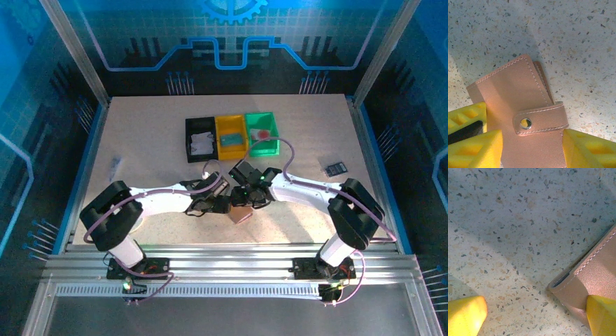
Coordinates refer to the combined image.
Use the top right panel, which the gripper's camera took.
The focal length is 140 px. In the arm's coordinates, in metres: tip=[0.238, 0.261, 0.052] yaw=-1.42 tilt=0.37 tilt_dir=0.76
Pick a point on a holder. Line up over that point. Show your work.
Holder: at (519, 94)
Going straight down, the gripper lands at: (537, 125)
Offset right in the image ~ -0.016 m
Offset up in the image ~ 0.024 m
Image right, in the arm's axes = (cos(yaw), sin(yaw)) = (cos(-1.42), sin(-1.42)) = (0.150, -0.989)
Image up, in the arm's axes = (-sin(yaw), cos(yaw)) = (0.989, 0.150)
Move = offset right * image right + offset up * image up = -0.016 * (0.150, -0.989) + 0.024 * (0.989, 0.150) = (0.021, 0.019) m
Goal = tip + move = (0.238, 0.261) + (0.021, 0.019) = (0.259, 0.280) m
Distance to move = sqrt(0.021**2 + 0.019**2) = 0.028 m
Lined up before the move (within 0.02 m)? 0.028 >= 0.02, so no
